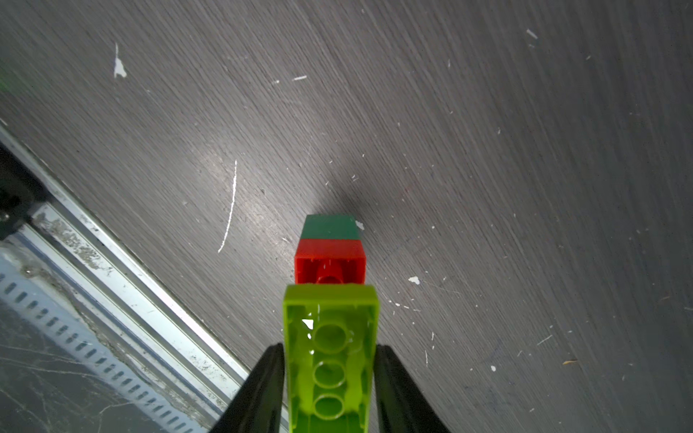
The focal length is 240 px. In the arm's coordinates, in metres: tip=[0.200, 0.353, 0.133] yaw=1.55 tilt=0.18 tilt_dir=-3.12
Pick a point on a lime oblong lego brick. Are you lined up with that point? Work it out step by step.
Lime oblong lego brick: at (330, 336)
Where the gripper would land: (335, 357)
Offset right in the image ≈ -0.001 m
Offset up in the image ≈ 0.020 m
Image right, in the arm's axes = (cos(yaw), sin(yaw)) = (cos(1.55), sin(1.55)) = (0.021, 1.000)
Image up, in the arm's axes = (-sin(yaw), cos(yaw)) = (-1.000, 0.021)
Move = offset right * image right + offset up * image up = -0.001 * (0.021, 1.000) + 0.020 * (-1.000, 0.021) = (-0.020, -0.001) m
New position = tip + move = (0.200, 0.353) + (-0.020, -0.001) = (0.180, 0.352) m
Distance to move = sqrt((-0.020)^2 + (-0.001)^2) = 0.02002 m
Lined up (within 0.02 m)? 0.02002 >= 0.02, so no
